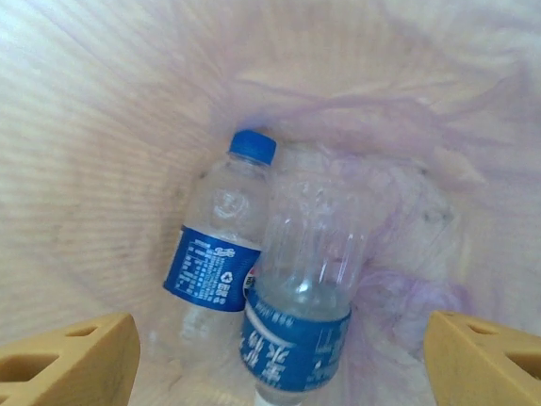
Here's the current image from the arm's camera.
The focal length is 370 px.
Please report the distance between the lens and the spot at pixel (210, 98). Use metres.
0.181

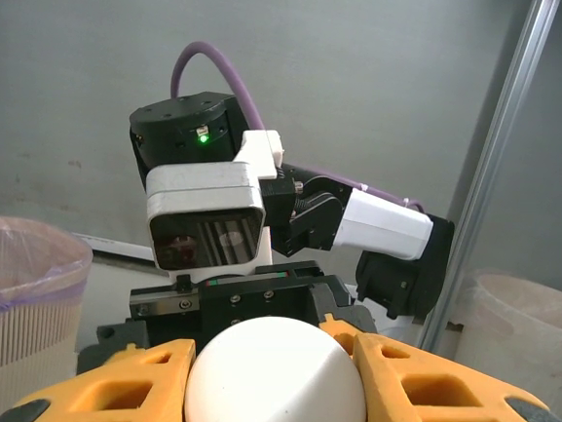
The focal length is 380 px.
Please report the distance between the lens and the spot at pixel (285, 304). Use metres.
0.180

